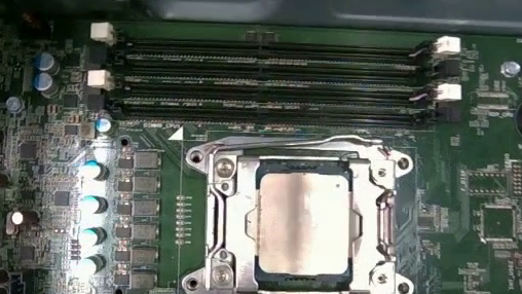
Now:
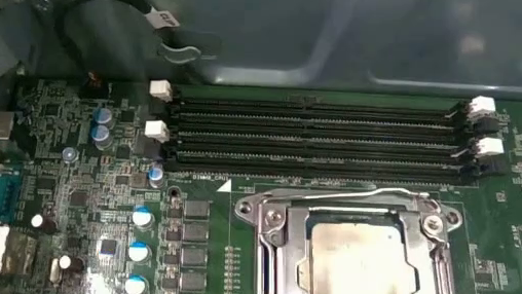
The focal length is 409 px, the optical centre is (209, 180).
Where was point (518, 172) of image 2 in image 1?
[476, 114]
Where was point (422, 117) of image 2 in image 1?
[385, 57]
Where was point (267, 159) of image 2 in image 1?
[220, 105]
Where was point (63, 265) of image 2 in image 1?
[15, 222]
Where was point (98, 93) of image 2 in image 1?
[38, 33]
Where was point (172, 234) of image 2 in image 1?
[123, 185]
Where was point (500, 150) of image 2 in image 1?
[458, 97]
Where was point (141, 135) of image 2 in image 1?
[86, 83]
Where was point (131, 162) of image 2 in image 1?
[79, 111]
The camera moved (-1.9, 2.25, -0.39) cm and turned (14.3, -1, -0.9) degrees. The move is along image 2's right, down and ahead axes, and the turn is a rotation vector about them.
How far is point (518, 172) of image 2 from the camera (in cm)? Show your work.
Match in image 1: (476, 114)
Lens distortion: small
Without the rotation = (476, 114) rotated by (-14.3, 1, 0.9) degrees = (484, 221)
Parallax in y = 221 - 172 = 49 px
Pixels from centre = 221 - 180 = 41 px
Depth = (focal length * move down - pixels from centre * move ahead) / parallax = (409 * 2.25 - 41 * (-0.39)) / 49 = (920.25 - (-15.99)) / 49 = 936.24 / 49 = 19.1 cm
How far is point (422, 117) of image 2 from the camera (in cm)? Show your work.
Match in image 1: (385, 57)
Lens distortion: small
Without the rotation = (385, 57) rotated by (-14.3, 1, 0.9) degrees = (387, 165)
Parallax in y = 165 - 117 = 48 px
Pixels from centre = 165 - 180 = -15 px
Depth = (focal length * move down - pixels from centre * move ahead) / parallax = (409 * 2.25 - (-15) * (-0.39)) / 48 = (920.25 - 5.85) / 48 = 914.4 / 48 = 19.1 cm
